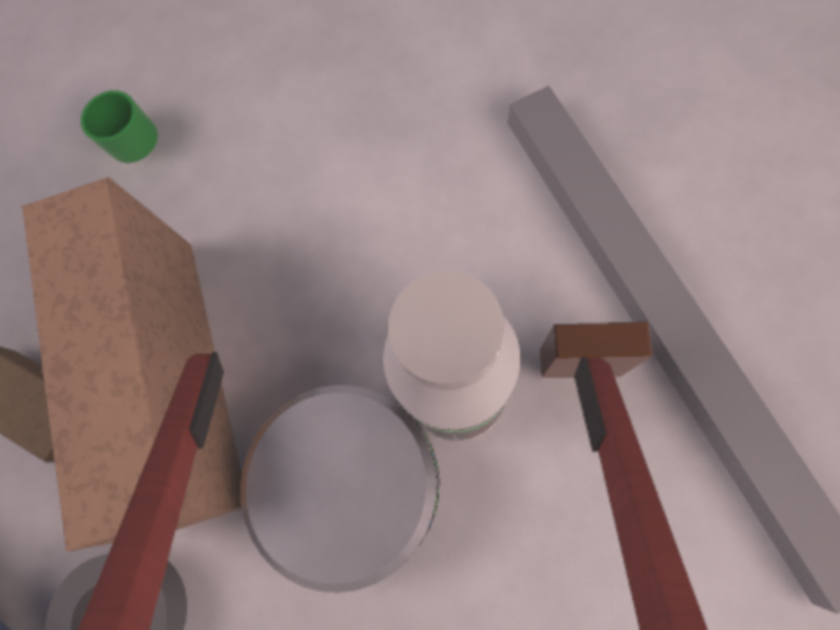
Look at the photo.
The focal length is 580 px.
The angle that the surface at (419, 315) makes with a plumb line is 90 degrees.
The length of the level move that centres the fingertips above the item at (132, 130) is 24.6 cm.
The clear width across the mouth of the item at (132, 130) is 2.8 cm.
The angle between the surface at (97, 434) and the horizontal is 0 degrees.
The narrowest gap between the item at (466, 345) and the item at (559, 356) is 1.9 cm.
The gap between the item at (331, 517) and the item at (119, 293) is 0.8 cm.
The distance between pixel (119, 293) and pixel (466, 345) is 15.4 cm.
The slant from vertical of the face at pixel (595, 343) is 90 degrees.
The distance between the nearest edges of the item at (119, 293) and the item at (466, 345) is 8.9 cm.
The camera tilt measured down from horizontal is 74 degrees.
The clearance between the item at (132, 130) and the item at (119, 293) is 6.3 cm.
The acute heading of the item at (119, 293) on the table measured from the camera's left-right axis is 72 degrees.
